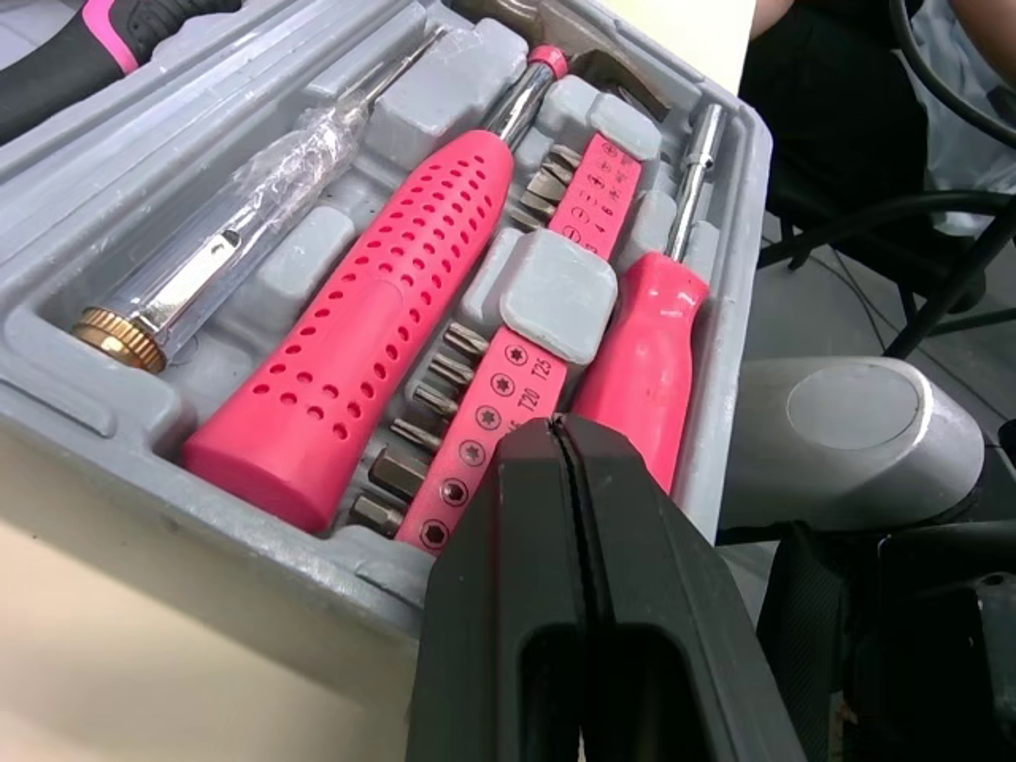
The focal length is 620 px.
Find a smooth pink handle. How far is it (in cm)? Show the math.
Pixel: (637, 388)
Edge pixels: (598, 358), (691, 377)
Size in the image = sqrt((691 - 598)**2 + (377 - 358)**2) = 95 px
Real size ~ 2.0 cm
Depth = focal length * real size / size in the image = 620 * 2.0 / 95 = 13.1 cm
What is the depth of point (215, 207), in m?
0.110
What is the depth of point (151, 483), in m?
0.081
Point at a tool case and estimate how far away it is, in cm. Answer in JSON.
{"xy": [103, 178], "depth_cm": 9.9}
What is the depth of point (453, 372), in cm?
11.4
